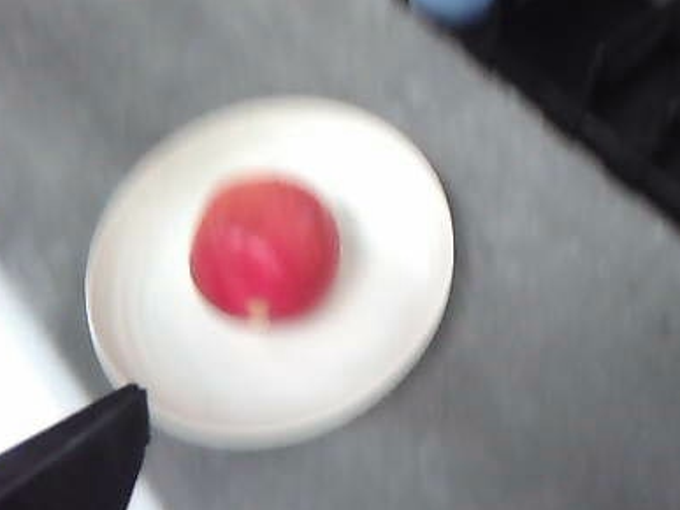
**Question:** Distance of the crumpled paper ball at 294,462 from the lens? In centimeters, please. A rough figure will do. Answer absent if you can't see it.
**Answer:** absent

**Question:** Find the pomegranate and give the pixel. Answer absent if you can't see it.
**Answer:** 262,248

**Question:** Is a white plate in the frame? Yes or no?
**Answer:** yes

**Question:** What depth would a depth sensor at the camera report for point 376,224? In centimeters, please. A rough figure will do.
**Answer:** Around 47 cm.

